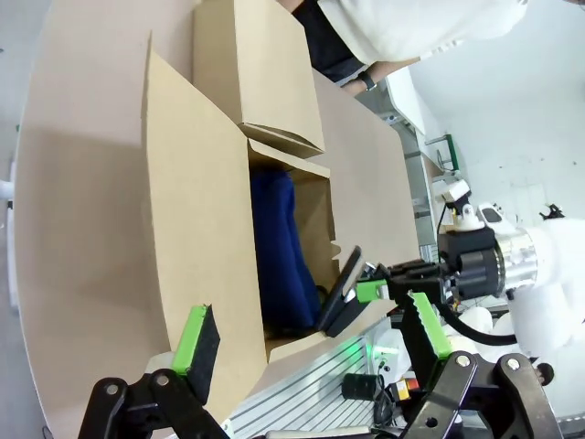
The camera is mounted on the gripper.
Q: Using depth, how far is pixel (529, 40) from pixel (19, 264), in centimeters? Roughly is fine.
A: 305 centimeters.
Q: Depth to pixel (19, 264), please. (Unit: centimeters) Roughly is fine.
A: 21 centimeters.
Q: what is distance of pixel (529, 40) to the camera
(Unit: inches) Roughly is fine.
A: 72 inches.
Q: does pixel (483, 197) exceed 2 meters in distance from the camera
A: Yes.
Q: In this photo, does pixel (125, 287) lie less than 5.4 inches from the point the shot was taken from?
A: No.
